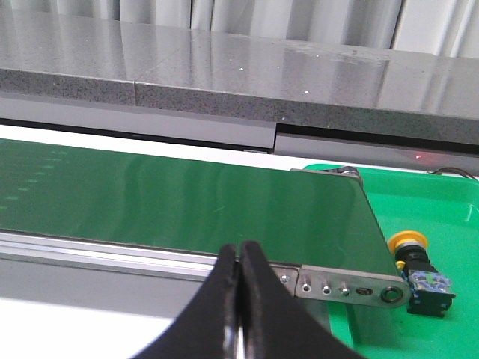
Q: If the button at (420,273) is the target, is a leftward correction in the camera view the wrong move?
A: yes
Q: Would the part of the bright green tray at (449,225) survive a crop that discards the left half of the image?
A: yes
